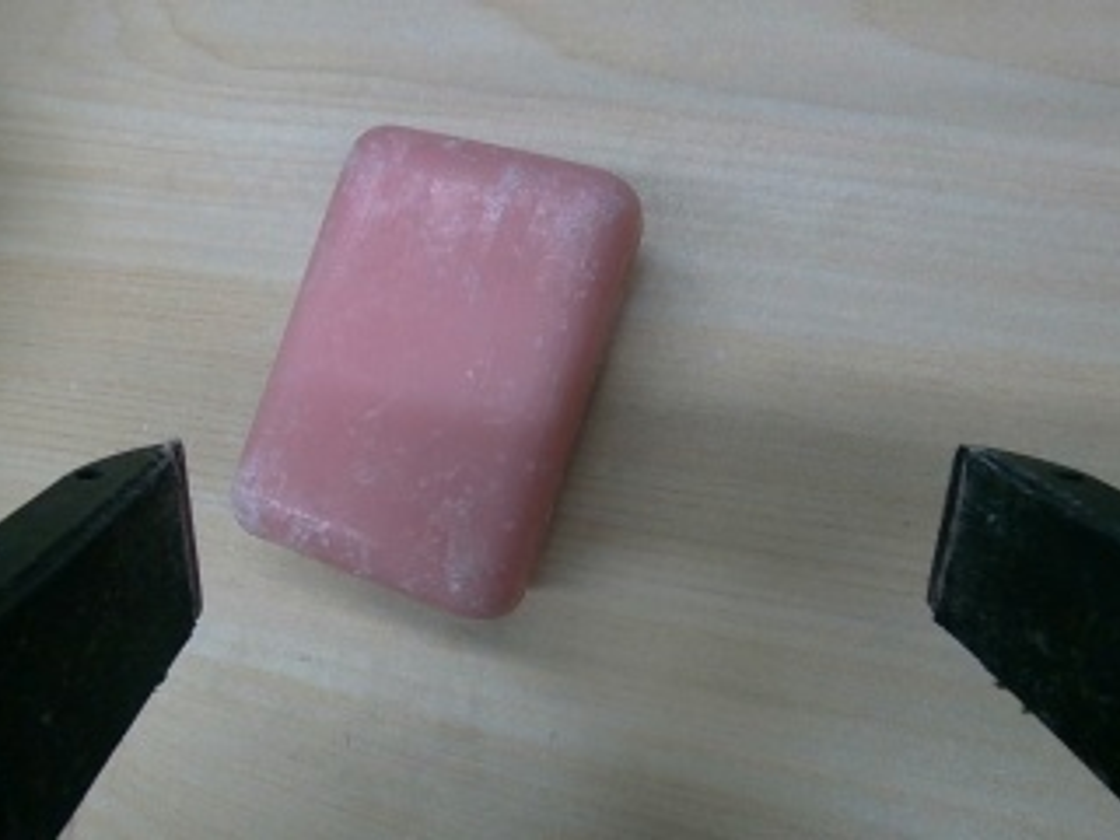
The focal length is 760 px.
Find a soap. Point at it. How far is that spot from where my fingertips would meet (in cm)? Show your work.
Where the fingertips would meet: pixel (555, 463), depth ≈ 11.2 cm
Soap: pixel (449, 365), depth ≈ 12.2 cm
Ahead = object depth - fingertip depth = 12.2 - 11.2 = 1.0 cm
Right of the fingertips ≈ -1.6 cm
Down from the fingertips ≈ -1.5 cm
Total distance = √(ahead² + right² + down²) = √(1.0² + (-1.6)² + (-1.5)²) = 2.4 cm
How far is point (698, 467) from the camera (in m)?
0.140
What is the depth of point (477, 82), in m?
0.159
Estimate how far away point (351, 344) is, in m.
0.126
